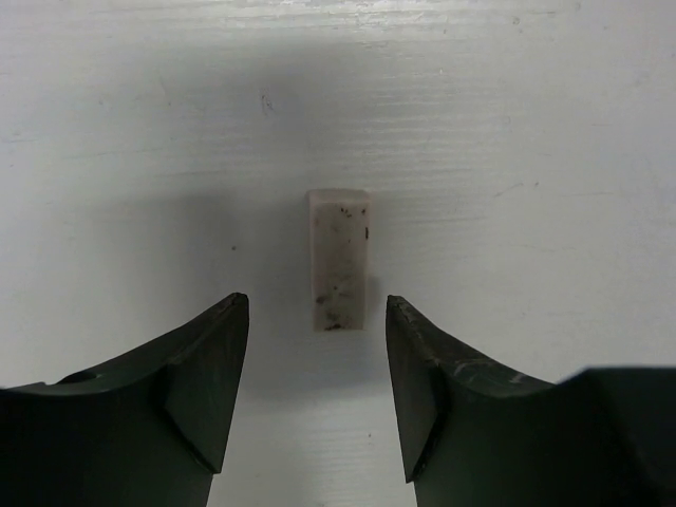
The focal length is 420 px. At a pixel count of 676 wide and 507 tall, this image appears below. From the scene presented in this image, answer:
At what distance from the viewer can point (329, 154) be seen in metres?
0.14

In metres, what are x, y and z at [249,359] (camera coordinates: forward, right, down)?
(0.175, -0.034, 0.043)

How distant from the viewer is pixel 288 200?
14.4cm

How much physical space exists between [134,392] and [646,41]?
0.17 m

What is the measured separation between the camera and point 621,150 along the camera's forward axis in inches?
5.64

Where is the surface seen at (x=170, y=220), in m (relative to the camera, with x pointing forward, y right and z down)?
(0.144, -0.056, -0.013)

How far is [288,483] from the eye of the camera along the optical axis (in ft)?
0.71

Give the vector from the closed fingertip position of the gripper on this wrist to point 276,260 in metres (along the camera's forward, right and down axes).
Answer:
(0.005, -0.015, -0.016)

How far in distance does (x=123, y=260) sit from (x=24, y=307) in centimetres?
4.6

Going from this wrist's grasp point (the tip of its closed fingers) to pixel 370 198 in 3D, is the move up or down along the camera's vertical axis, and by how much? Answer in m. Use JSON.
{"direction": "up", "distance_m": 0.037}

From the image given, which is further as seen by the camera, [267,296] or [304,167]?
[267,296]

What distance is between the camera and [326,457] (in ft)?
0.69

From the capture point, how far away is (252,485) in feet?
0.71

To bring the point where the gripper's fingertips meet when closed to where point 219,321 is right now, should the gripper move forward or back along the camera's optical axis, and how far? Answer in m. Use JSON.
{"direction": "back", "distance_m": 0.035}

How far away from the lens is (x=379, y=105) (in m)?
0.13

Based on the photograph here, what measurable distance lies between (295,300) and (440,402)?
0.10 meters

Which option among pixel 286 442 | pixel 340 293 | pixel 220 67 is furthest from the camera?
pixel 286 442

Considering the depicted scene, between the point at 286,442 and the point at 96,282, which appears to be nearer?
the point at 96,282

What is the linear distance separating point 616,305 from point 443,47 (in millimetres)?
132

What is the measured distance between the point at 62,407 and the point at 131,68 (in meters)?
0.11

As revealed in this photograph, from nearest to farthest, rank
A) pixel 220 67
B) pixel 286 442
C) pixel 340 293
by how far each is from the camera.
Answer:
pixel 220 67, pixel 340 293, pixel 286 442

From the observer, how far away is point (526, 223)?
0.505 feet

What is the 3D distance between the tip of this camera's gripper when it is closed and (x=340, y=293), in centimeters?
1.0

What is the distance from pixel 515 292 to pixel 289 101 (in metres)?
0.12

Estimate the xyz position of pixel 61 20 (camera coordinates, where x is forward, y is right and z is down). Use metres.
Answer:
(0.115, -0.075, -0.066)

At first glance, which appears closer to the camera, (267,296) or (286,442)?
(267,296)

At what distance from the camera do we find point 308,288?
6.35 inches
